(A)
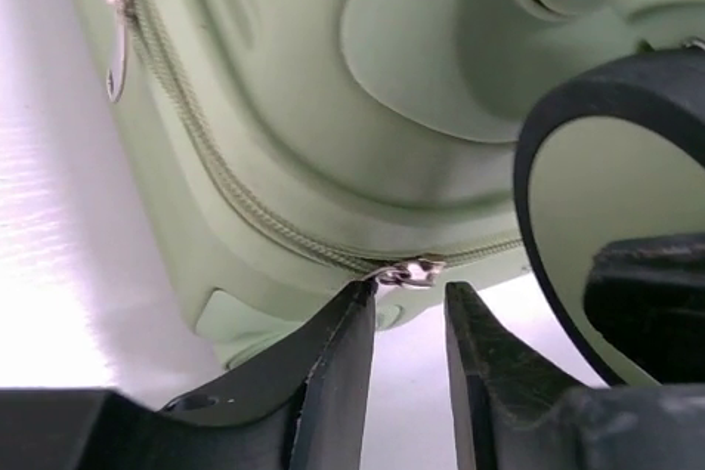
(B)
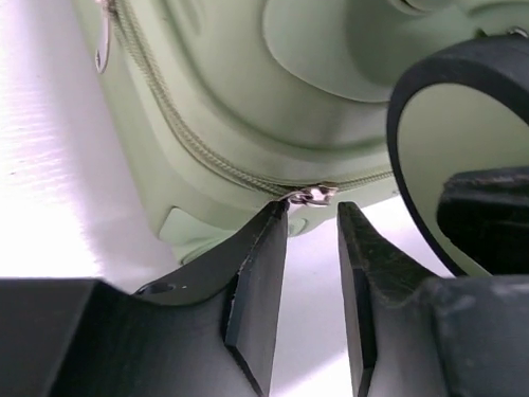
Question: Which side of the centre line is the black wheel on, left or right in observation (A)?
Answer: Right

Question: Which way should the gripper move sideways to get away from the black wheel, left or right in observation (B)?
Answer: Left

